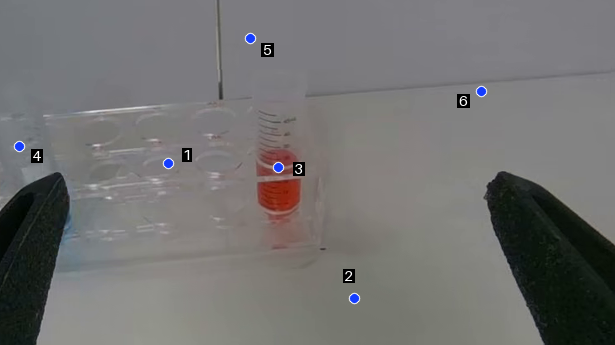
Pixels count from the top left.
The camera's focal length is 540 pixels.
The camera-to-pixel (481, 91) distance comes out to 54.1 cm.
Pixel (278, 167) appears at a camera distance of 32.0 cm.
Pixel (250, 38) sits 45.0 cm from the camera.
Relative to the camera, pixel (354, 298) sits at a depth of 34.9 cm.
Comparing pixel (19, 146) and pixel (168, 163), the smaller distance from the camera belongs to pixel (19, 146).
